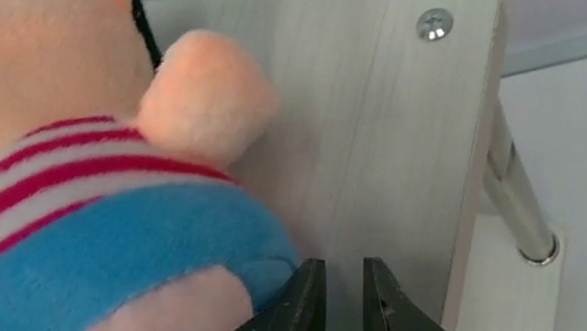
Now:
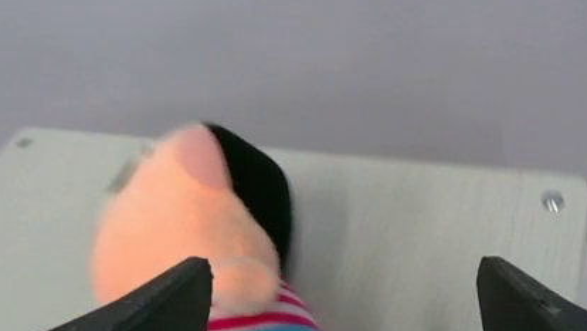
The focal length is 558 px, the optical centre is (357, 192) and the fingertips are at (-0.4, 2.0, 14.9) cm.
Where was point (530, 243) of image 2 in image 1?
[397, 92]
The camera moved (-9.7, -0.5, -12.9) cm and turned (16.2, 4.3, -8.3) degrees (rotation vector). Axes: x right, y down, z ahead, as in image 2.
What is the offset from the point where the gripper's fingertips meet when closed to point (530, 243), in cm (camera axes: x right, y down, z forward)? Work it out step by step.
Match in image 1: (397, 92)
Lens distortion: small
Corrected for the turn = (397, 92) rotated by (-16.2, -4.3, 8.3) degrees = (357, 254)
Disparity in x = 357 - 530 = -173 px
Pixels from centre = 357 - 357 = 0 px
Depth = (focal length * move right - pixels from centre * move ahead) / disparity = (558 * (-9.7) - 0 * (-12.9)) / (-173) = (-5412.6 - 0) / (-173) = -5412.6 / (-173) = 31.3 cm
Right of the camera = (x - centre x) * depth / focal length = (530 - 357) * 31.3 / 558 = 9.7 cm
Down from the camera = (y - centre y) * depth / focal length = (243 - 192) * 31.3 / 558 = 2.9 cm
From the fingertips = (right, down, depth) - fingertips = (9.7, 2.9, 31.3) - (-0.4, 2.0, 14.9) = (10.1, 0.9, 16.4) cm
Is that point where the fingertips would close? no
